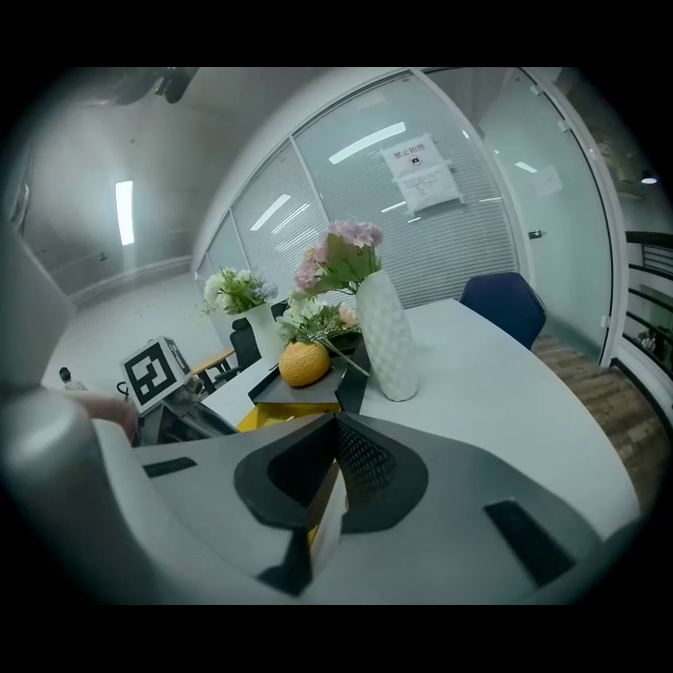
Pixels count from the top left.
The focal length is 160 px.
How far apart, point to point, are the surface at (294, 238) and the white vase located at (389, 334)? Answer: 53.8in.
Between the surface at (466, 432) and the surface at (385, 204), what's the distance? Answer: 45.2in.
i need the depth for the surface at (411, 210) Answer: 29.2in.
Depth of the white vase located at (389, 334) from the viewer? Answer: 8.1in.
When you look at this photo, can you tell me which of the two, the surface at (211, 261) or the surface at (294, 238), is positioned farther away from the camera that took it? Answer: The surface at (211, 261).
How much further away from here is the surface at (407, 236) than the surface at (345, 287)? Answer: 23.7in.
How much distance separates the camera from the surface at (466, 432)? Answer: 5.7in.
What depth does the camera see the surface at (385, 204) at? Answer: 31.3in.
